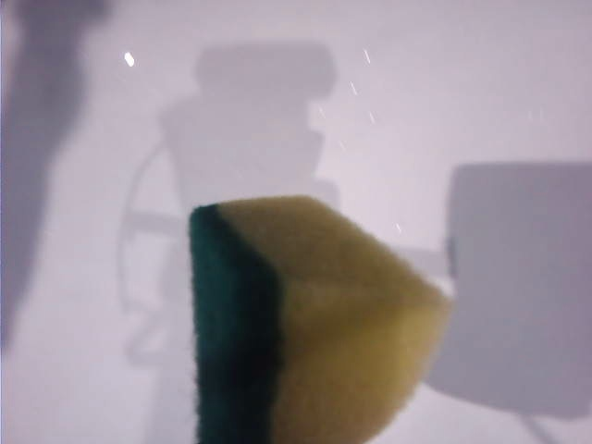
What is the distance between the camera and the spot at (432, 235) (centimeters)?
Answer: Estimated at 21.4 centimeters.
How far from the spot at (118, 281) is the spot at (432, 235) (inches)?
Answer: Somewhere around 8.3 inches.
